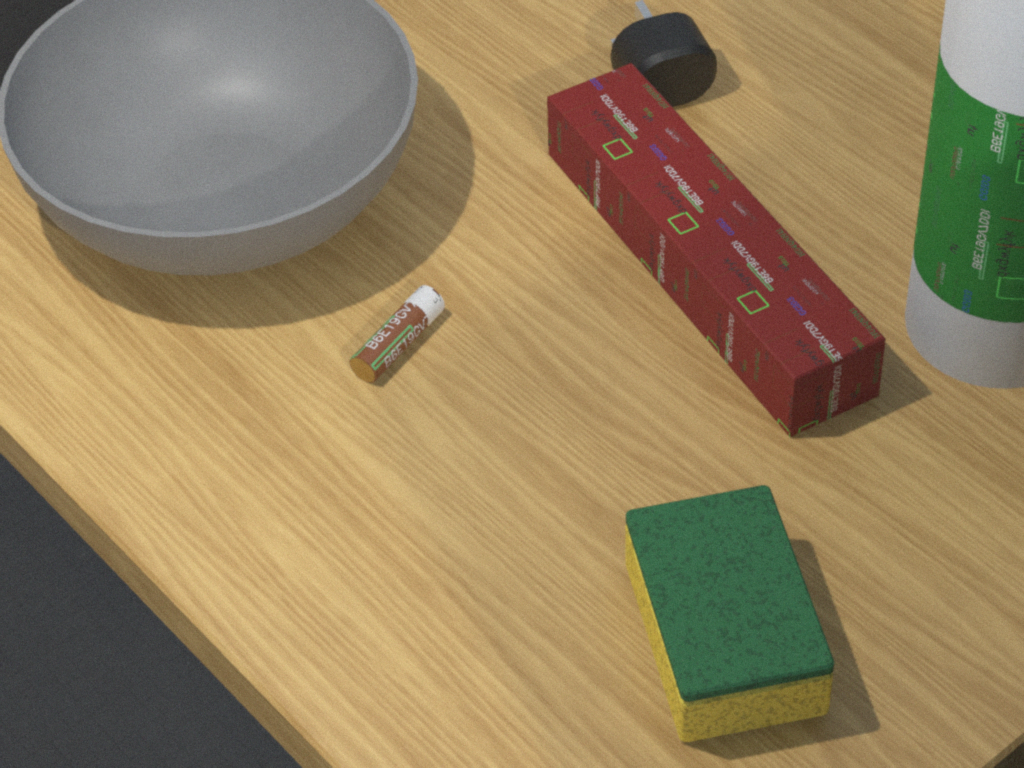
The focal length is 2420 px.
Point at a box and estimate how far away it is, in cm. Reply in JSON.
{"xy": [715, 250], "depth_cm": 101.8}
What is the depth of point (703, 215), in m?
1.032
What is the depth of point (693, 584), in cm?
90.5
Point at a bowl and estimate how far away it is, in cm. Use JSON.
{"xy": [208, 125], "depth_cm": 112.7}
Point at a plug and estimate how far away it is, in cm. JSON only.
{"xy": [667, 54], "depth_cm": 110.6}
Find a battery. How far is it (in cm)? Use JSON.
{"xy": [397, 334], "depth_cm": 102.3}
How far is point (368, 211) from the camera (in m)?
1.093
